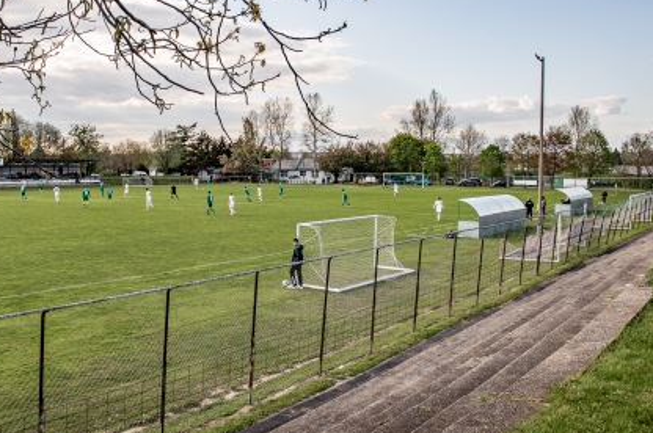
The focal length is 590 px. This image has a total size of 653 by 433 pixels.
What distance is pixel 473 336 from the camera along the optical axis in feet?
39.5

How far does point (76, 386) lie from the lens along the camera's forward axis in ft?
30.3

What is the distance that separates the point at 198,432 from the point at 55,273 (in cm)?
1270

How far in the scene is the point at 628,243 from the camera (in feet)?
83.6

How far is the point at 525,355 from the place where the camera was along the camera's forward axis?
34.0 ft

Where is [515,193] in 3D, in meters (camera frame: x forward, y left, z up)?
(71.20, -22.02, 2.73)

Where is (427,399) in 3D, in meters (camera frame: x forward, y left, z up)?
(8.58, -1.41, -2.58)

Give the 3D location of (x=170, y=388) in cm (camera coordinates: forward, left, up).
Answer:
(936, 251, -276)

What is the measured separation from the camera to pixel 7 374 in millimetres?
9557

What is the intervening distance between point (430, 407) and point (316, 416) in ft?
5.13

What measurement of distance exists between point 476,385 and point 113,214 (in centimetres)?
3424

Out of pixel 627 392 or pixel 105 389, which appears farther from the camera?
pixel 105 389

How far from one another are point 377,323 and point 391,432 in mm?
6110

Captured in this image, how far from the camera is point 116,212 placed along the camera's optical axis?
40.1 metres

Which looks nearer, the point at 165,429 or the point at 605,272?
the point at 165,429

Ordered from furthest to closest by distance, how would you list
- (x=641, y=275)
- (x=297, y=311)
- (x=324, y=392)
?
(x=641, y=275), (x=297, y=311), (x=324, y=392)

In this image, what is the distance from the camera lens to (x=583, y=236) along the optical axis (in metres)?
24.1

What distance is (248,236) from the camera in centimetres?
2848

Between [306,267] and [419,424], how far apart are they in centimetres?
1070

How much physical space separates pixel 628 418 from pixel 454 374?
10.1ft

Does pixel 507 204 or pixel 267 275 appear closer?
pixel 267 275

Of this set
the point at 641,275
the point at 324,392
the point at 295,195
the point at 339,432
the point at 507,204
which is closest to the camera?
the point at 339,432

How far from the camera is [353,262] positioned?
1960cm
